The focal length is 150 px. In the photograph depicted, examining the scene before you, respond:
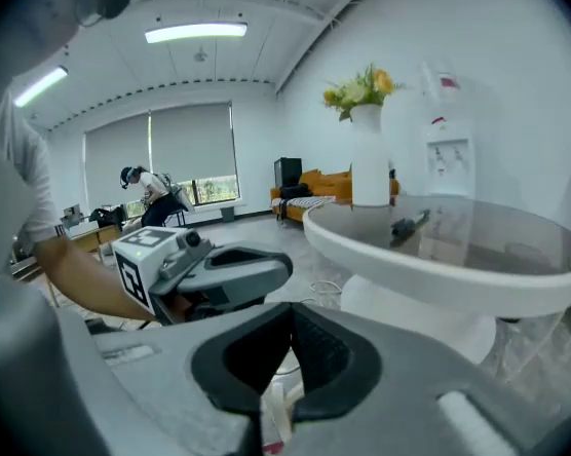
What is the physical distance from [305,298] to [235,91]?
3.944m

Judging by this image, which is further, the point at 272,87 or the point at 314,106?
the point at 272,87

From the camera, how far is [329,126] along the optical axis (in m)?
1.822

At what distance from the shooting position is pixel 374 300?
376mm

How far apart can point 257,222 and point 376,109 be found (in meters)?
2.552

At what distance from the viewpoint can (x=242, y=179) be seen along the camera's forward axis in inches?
122.19

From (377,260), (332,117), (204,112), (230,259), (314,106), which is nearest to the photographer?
(377,260)

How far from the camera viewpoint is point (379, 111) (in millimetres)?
276

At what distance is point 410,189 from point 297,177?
77.09 inches

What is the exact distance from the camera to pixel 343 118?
1.162ft

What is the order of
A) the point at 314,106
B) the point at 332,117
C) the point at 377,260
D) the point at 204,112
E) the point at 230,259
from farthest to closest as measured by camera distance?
the point at 204,112, the point at 314,106, the point at 332,117, the point at 230,259, the point at 377,260

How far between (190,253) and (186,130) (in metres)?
3.665

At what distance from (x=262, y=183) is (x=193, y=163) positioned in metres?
1.486

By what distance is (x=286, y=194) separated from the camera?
1.953 metres

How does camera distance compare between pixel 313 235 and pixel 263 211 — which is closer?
pixel 313 235

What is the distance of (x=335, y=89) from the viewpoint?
0.313m

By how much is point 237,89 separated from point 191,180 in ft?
7.177

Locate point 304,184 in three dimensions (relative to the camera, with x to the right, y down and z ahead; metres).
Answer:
(0.247, -0.572, 1.967)

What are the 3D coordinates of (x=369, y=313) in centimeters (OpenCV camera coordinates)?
(21.0, 22.0, 33.5)

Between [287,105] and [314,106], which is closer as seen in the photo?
[314,106]

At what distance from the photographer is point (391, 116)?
102.2cm

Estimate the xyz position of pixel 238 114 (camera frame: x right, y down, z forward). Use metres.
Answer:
(-1.012, -2.391, 2.774)

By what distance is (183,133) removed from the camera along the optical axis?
254.7 cm
